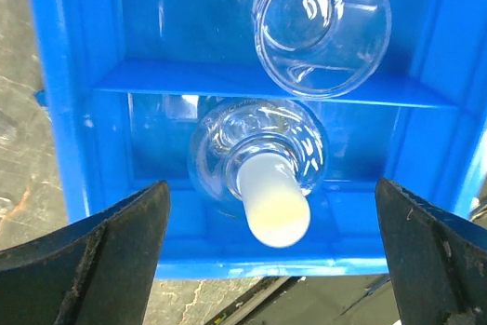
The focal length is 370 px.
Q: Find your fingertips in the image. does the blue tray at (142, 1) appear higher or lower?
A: higher
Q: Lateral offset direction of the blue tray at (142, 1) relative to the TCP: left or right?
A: left
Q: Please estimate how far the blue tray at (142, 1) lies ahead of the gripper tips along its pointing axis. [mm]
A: 105 mm
